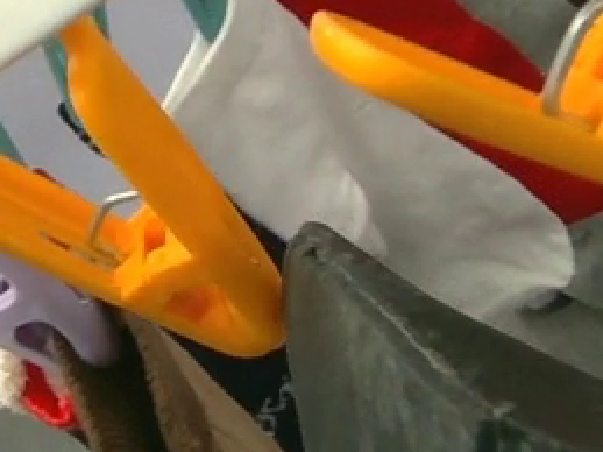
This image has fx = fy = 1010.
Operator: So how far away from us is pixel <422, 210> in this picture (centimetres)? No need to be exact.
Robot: 49
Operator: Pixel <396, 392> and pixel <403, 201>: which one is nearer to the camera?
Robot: pixel <396, 392>
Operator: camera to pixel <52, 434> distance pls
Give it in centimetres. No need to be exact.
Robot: 78
